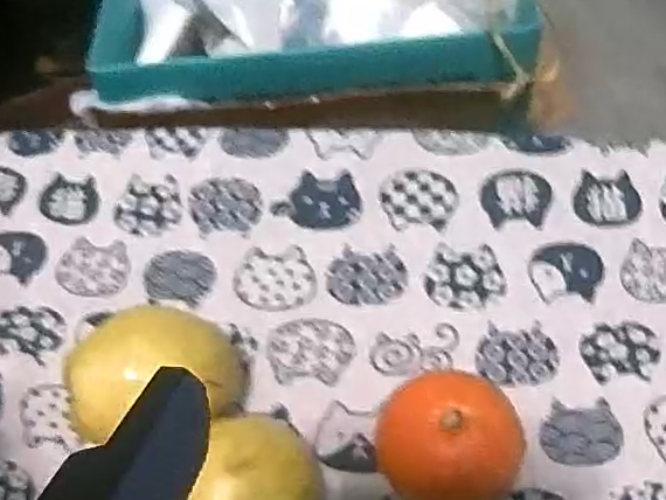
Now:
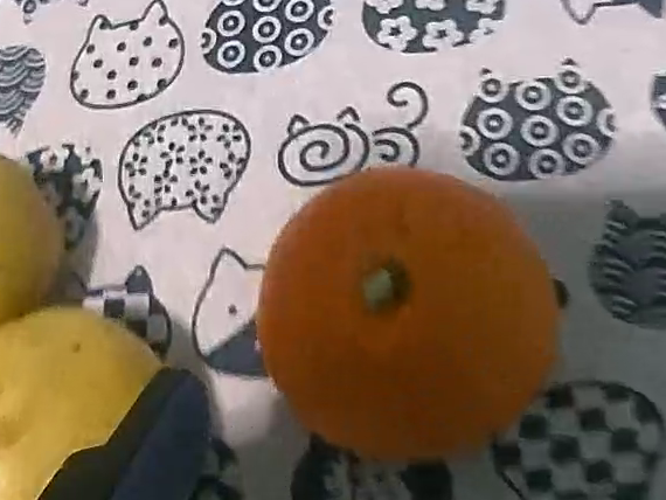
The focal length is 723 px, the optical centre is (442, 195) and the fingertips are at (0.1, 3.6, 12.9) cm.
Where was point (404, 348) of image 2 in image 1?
[462, 455]
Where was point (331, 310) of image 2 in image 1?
[423, 431]
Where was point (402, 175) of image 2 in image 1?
[451, 372]
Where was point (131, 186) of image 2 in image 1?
[276, 357]
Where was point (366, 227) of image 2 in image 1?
[442, 392]
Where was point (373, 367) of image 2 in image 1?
[446, 463]
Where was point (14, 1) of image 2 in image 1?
[194, 222]
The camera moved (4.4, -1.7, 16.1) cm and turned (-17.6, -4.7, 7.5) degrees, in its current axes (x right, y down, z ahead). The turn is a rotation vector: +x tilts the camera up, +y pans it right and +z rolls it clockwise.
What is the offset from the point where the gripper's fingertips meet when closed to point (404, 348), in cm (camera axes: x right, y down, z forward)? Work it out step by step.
Same point in image 1: (462, 455)
Lens distortion: too large to triangulate
Estimated depth ≈ 12.8 cm
Right of the camera = (x − centre x) × depth ÷ focal length = (404 − 442) × 12.8 ÷ 723 = -0.7 cm
Down from the camera = (y − centre y) × depth ÷ focal length = (348 − 195) × 12.8 ÷ 723 = 2.7 cm
From the fingertips = (right, down, depth) − fingertips = (-0.7, 2.7, 12.8) − (0.1, 3.6, 12.9) = (-0.8, -0.9, -0.1) cm
Would closing now pinch that exact spot? yes
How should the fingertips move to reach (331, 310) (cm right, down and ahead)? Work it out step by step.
Same point in image 1: (423, 431)
Lens distortion: small
Without the rotation = (423, 431) rotated by (17.6, 4.7, -7.5) degrees = (497, 198)
Parallax in x = 497 − 331 = 166 px
Pixels from centre = 497 − 442 = 55 px
Depth = (focal length × move right − pixels from centre × move ahead) ÷ parallax = (723 × 4.4 − 55 × 16.1) ÷ 166 = (3181.2 − 885.5) ÷ 166 = 2295.7 ÷ 166 = 13.8 cm
Right of the camera = (x − centre x) × depth ÷ focal length = (331 − 442) × 13.8 ÷ 723 = -2.1 cm
Down from the camera = (y − centre y) × depth ÷ focal length = (310 − 195) × 13.8 ÷ 723 = 2.2 cm
From the fingertips = (right, down, depth) − fingertips = (-2.1, 2.2, 13.8) − (0.1, 3.6, 12.9) = (-2.2, -1.4, 0.9) cm
Would closing now pinch that exact spot? maybe
